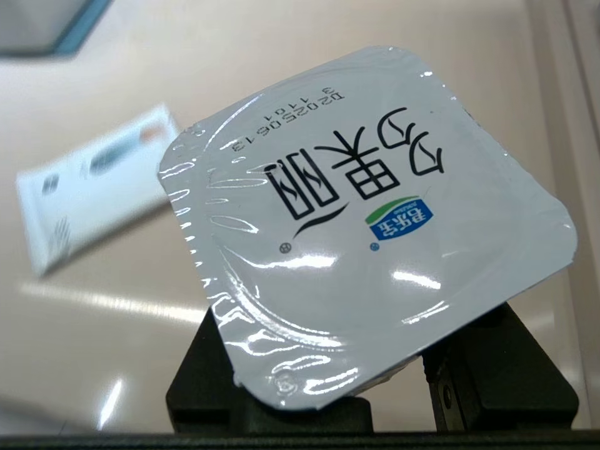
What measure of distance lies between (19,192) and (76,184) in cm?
5.1

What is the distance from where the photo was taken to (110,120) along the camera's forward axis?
1.150ft

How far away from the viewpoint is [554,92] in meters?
0.28

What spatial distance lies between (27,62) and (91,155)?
0.624ft

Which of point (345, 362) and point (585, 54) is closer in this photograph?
point (345, 362)

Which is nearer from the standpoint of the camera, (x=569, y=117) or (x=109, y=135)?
(x=569, y=117)

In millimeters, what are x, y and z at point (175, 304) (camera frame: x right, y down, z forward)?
(-74, 47, 246)

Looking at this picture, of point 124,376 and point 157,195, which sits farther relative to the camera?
point 157,195

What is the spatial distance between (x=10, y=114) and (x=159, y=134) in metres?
0.16

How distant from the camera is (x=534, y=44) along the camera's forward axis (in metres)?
0.33

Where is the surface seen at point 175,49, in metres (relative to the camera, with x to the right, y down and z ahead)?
(-0.120, -0.170, 0.401)

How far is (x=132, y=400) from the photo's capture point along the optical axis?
218 mm

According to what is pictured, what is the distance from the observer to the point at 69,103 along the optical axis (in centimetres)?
37.3

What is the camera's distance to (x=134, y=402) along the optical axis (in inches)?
8.54

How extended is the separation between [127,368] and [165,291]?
1.85 inches

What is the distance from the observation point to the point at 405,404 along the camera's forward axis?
0.20m

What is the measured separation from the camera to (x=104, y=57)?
0.41 metres

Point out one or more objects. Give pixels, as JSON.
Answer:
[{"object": "cup", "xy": [368, 212]}]
